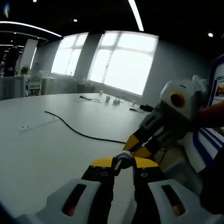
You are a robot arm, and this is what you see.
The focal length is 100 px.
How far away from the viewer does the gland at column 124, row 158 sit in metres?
About 0.11 meters

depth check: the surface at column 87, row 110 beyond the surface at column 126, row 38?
No

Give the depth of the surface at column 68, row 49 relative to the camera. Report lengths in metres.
About 3.33 meters

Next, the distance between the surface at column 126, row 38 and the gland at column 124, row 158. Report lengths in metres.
About 3.15 meters

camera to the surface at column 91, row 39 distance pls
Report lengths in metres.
About 2.77 meters

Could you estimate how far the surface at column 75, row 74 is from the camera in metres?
About 3.21 meters

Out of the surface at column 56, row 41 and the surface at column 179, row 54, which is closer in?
The surface at column 179, row 54

